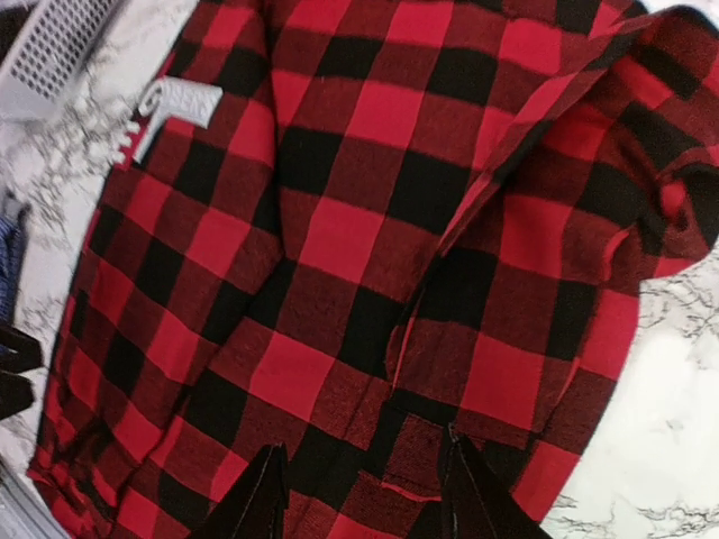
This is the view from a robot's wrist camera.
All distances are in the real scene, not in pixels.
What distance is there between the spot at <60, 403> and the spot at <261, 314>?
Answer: Roughly 8.5 in.
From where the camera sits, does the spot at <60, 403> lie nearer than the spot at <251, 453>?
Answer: No.
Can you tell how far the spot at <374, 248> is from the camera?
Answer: Roughly 8.0 in.
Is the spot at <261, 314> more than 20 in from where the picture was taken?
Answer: No.
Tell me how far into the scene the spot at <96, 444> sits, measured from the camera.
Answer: Roughly 9.1 in.
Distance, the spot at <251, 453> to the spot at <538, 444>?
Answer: Roughly 6.2 in.
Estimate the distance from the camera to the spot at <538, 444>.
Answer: Roughly 6.3 in.
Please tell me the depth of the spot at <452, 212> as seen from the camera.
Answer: Roughly 7.6 in.
